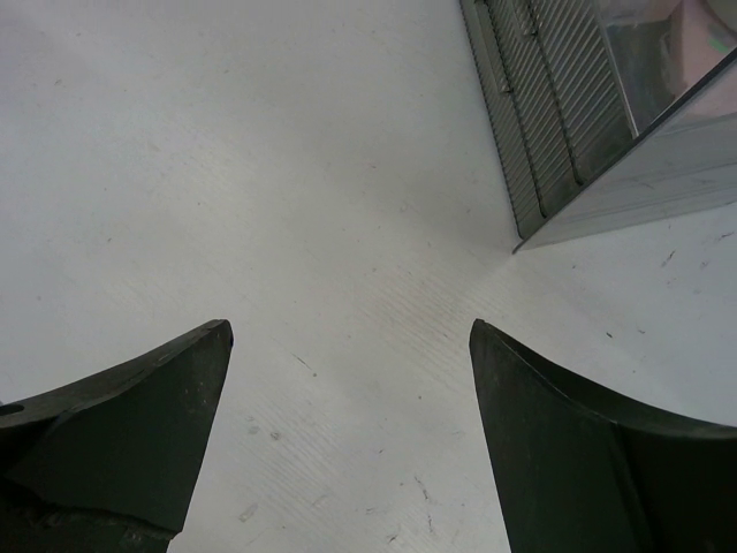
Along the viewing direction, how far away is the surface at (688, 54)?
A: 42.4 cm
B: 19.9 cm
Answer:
B
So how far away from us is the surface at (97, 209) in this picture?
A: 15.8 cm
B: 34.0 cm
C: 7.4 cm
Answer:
B
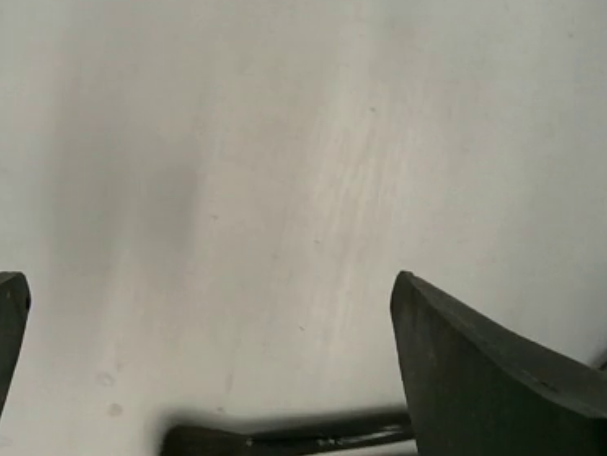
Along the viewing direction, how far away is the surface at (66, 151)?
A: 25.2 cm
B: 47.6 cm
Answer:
A
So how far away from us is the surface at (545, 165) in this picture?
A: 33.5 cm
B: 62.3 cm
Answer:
A
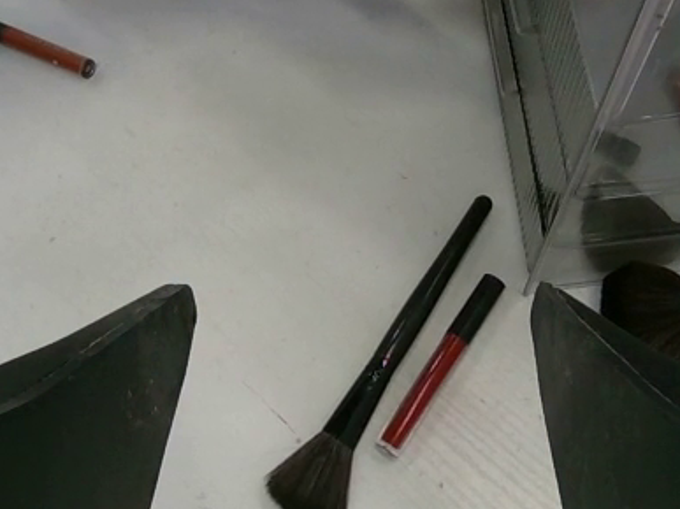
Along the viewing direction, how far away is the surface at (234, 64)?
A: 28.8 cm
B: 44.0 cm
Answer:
B
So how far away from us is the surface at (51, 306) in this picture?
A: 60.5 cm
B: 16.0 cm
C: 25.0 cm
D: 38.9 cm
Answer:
D
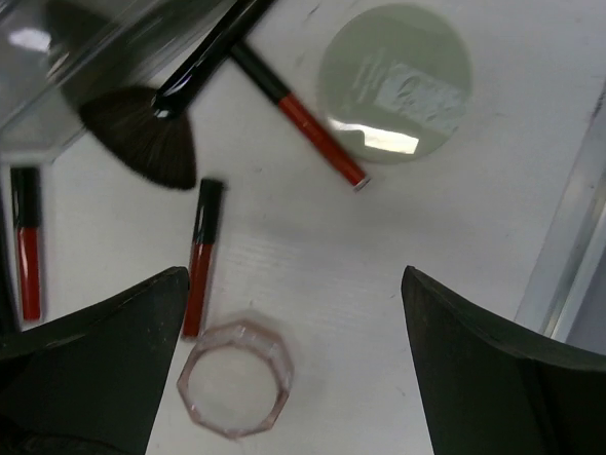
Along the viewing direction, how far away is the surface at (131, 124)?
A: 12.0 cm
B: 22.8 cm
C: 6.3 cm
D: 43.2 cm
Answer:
B
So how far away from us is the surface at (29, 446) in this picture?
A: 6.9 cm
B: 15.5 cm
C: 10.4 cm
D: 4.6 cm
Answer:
A
